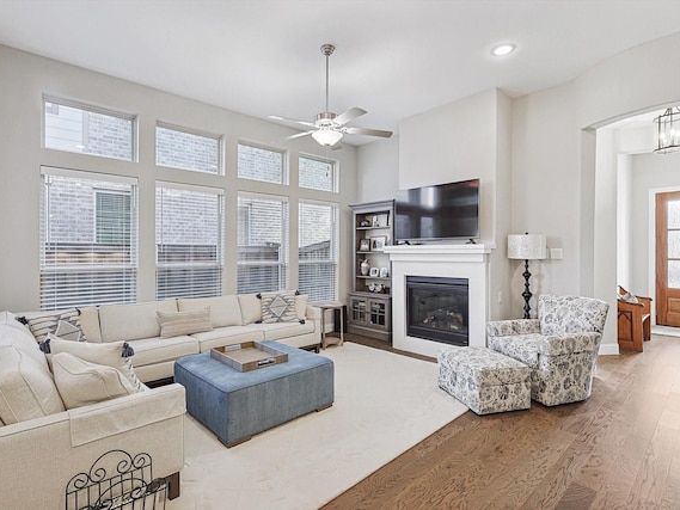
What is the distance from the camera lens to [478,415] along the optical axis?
10.4 ft

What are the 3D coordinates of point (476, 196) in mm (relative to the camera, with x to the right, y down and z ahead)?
(1681, -723, 4611)

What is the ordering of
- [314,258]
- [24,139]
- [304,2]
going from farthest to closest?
[314,258]
[24,139]
[304,2]

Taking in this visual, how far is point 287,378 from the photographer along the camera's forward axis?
3.00m

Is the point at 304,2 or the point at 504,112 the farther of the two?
the point at 504,112

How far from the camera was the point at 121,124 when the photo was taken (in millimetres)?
4382

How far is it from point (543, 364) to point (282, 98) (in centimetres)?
424

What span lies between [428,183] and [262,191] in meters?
2.42

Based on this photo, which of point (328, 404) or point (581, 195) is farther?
point (581, 195)

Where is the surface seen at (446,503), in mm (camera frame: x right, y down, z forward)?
(595, 1390, 2089)

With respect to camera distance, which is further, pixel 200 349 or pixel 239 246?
pixel 239 246

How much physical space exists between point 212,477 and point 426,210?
3982mm

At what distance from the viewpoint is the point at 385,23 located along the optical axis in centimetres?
326

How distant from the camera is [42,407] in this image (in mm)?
1788

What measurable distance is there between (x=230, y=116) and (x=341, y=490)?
4728 millimetres

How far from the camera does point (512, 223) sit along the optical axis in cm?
500

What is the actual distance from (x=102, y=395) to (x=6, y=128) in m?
3.21

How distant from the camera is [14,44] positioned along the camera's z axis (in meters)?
3.55

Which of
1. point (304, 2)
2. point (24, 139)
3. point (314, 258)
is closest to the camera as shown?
point (304, 2)

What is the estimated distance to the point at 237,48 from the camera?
364 cm

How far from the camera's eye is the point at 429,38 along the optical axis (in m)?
3.51

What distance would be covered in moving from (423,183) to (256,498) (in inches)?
172

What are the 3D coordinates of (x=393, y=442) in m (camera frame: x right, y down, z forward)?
(0.40, 1.38, 2.74)
